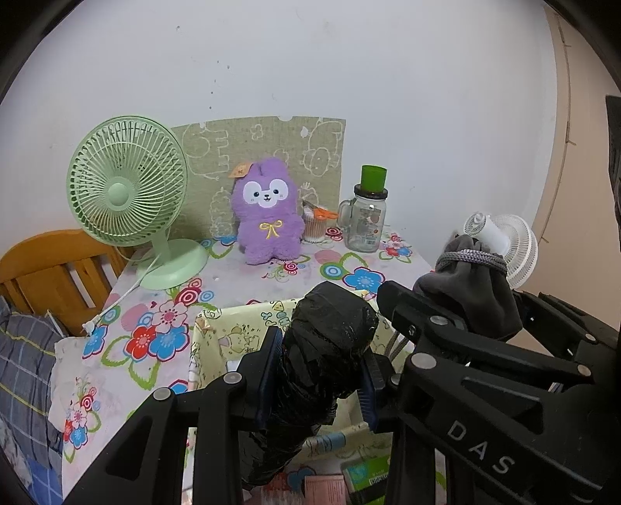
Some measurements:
Input: If you stretched a string from the pale yellow fabric basket located at (x=233, y=330) straight to the green desk fan located at (x=124, y=187), how long would it be (cm)?
Output: 25.2 centimetres.
Input: Say the depth of the purple plush toy located at (x=268, y=214). Give it in cm.
Output: 44.3 centimetres.
Input: Is the green cup located at (x=374, y=178) nearer to the point the photo was taken from than the cotton-swab cup located at (x=314, y=225)? Answer yes or no.
Output: Yes.
Input: Which has the larger depth value, the surface at (x=354, y=469) or the pale yellow fabric basket located at (x=233, y=330)?
Output: The pale yellow fabric basket located at (x=233, y=330).
Input: What's the distance between the pouch located at (x=474, y=295) and the green cup located at (x=374, y=178) (cm)?
Output: 40.5 centimetres.
Input: Report the depth value at the green desk fan located at (x=124, y=187). Give it in cm.
Output: 23.9 centimetres.
